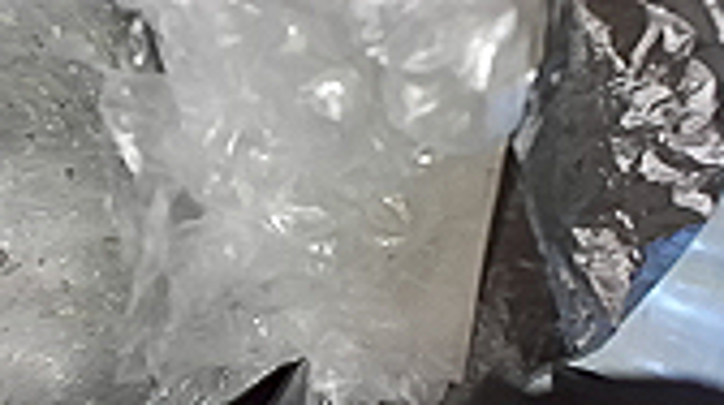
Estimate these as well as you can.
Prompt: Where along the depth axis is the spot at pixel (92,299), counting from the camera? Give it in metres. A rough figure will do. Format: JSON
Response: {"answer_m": 0.24}

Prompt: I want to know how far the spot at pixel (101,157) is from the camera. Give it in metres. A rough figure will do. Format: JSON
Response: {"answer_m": 0.22}

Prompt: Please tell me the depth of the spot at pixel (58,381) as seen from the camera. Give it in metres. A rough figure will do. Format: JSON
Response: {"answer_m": 0.24}

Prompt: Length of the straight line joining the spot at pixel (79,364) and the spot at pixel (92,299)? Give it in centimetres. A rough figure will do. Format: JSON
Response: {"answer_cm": 4}

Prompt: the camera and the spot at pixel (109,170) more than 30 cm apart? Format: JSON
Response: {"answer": false}

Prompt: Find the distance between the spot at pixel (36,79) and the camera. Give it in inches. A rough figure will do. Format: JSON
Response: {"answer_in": 8}

